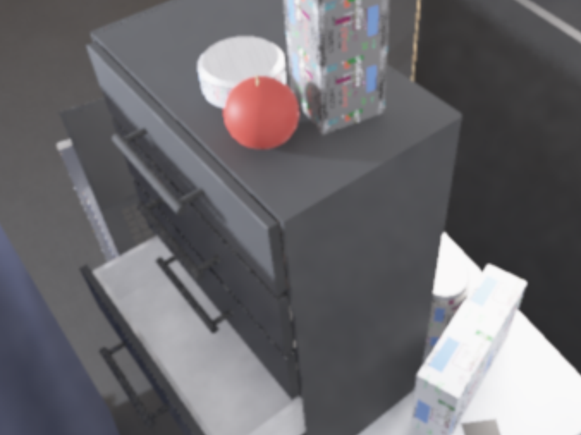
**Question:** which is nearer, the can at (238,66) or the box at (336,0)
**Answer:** box

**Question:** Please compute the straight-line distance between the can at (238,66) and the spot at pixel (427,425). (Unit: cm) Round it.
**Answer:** 60

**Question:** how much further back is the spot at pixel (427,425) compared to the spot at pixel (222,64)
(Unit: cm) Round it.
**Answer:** 31

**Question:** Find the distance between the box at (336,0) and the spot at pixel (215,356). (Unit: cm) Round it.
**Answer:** 59

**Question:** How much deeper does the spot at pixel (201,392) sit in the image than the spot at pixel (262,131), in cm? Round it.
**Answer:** 35

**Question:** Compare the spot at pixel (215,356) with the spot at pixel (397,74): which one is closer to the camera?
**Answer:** spot at pixel (397,74)

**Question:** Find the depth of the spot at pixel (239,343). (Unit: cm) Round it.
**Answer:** 98

